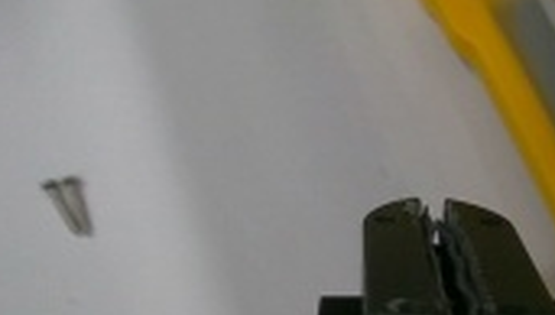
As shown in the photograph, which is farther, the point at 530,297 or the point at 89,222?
the point at 89,222

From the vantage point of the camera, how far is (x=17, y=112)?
1.011 ft

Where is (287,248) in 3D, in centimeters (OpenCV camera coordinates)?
(0.4, 3.4, 26.6)

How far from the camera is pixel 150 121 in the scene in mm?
297

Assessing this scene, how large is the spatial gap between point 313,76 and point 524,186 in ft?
0.32

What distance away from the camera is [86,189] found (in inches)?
11.37

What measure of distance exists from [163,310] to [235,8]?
0.13 m

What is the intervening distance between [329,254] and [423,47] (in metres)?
0.10

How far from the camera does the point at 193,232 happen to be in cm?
27.5

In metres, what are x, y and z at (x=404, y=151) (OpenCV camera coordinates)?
(0.050, -0.003, 0.275)

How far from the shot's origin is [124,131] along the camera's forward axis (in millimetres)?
297

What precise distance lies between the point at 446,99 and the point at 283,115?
6.6 centimetres

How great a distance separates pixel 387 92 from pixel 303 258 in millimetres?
76

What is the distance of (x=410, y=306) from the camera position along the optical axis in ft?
0.24

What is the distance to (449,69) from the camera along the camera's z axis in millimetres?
286

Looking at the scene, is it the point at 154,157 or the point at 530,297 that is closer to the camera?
the point at 530,297

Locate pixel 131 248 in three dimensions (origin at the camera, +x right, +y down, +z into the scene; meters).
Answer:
(-0.055, 0.035, 0.276)

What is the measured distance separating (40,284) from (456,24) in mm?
187

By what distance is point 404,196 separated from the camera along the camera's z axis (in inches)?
10.56

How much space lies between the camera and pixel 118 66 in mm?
310
